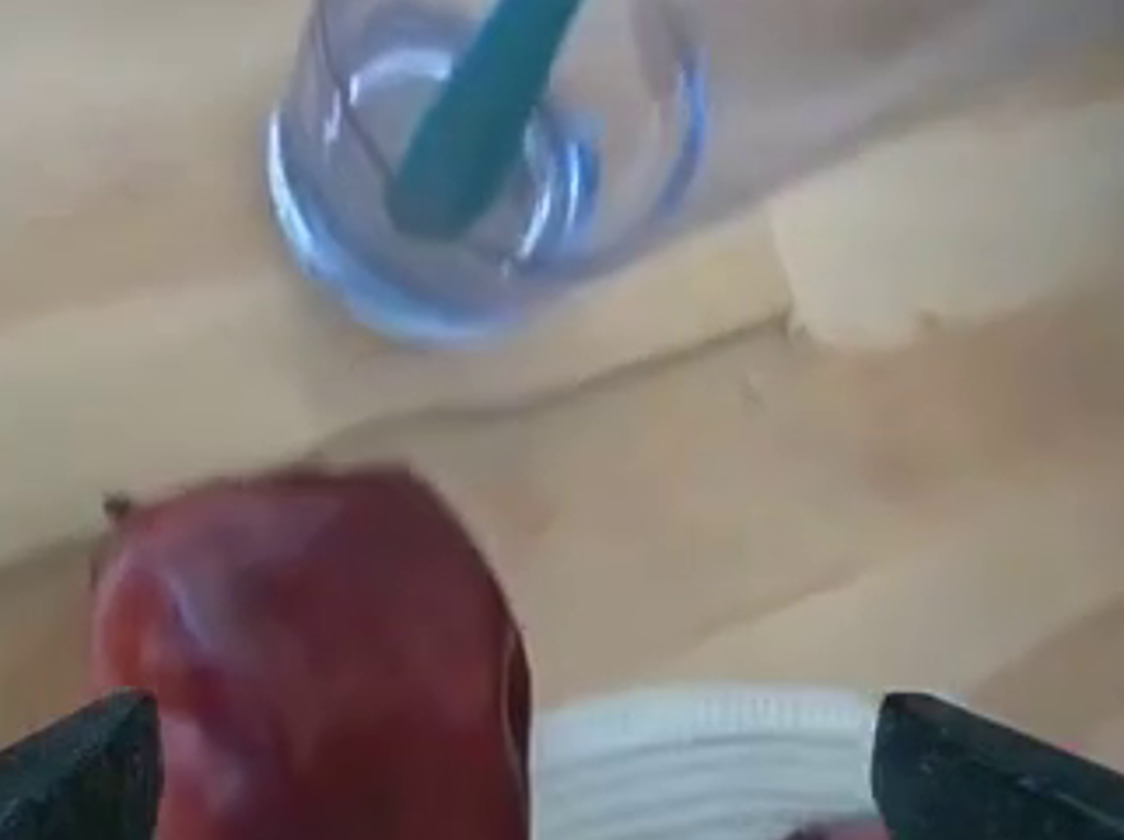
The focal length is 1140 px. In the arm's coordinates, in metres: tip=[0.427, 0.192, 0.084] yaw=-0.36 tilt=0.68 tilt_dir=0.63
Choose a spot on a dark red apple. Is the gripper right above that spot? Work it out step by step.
Dark red apple: pixel (313, 761)
Going straight down, the gripper lands at: (381, 749)
Error right in the picture ≈ -0.009 m
Error up in the picture ≈ -0.002 m
Picture right, in the arm's axes = (cos(yaw), sin(yaw)) = (cos(-0.36), sin(-0.36)) = (0.936, -0.352)
Picture up, in the arm's axes = (-sin(yaw), cos(yaw)) = (0.352, 0.936)
Move = error right × picture right + error up × picture up = -0.009 × (0.936, -0.352) + (-0.002) × (0.352, 0.936) = (-0.009, 0.001) m
Target = tip + move = (0.427, 0.192) + (-0.009, 0.001) = (0.418, 0.193) m
Length of the move = √((-0.009)² + 0.001²) = 0.009 m
Lined up (within 0.02 m)? 0.009 < 0.02, so yes
